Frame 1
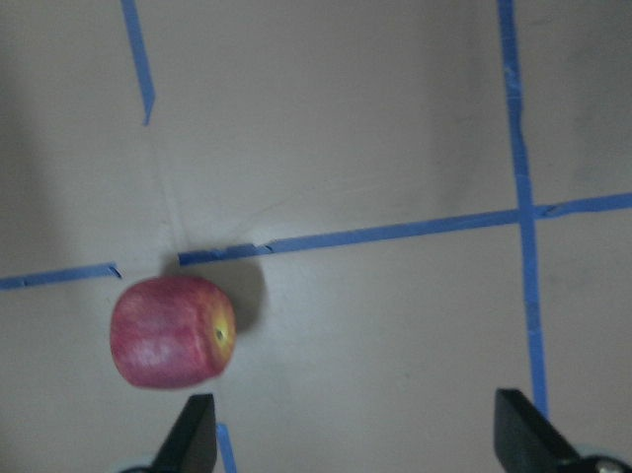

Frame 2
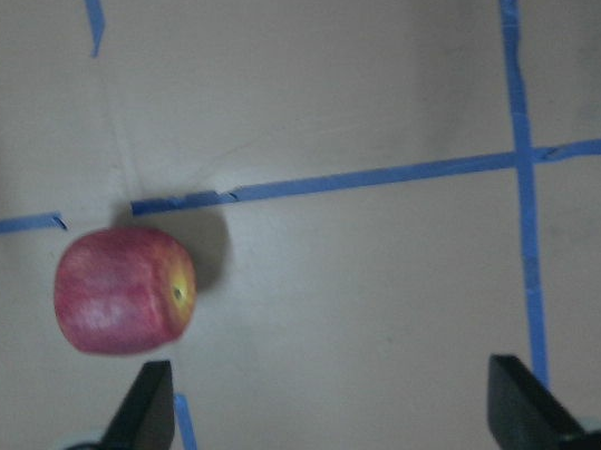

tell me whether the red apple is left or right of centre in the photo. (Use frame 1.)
Left.
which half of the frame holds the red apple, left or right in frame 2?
Left.
